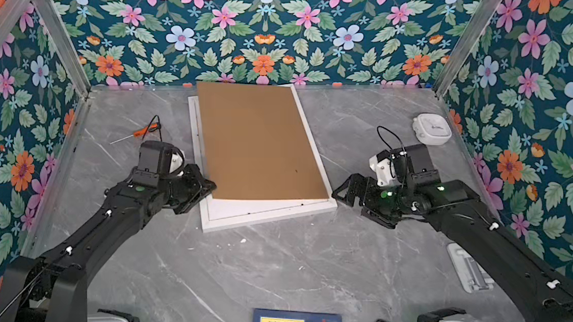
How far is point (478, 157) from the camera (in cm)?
108.0
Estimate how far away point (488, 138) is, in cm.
103.9
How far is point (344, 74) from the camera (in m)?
1.23
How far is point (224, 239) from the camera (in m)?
0.91
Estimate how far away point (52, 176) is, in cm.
106.8
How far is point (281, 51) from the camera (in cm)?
115.3
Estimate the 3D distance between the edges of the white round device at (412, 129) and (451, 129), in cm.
11.6
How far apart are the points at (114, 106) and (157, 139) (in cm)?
20.2
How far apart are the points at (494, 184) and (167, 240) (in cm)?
88.3
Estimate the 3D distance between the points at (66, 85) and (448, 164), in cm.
116.1
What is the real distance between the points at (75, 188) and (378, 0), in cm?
96.6
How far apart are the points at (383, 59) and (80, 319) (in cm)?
106.3
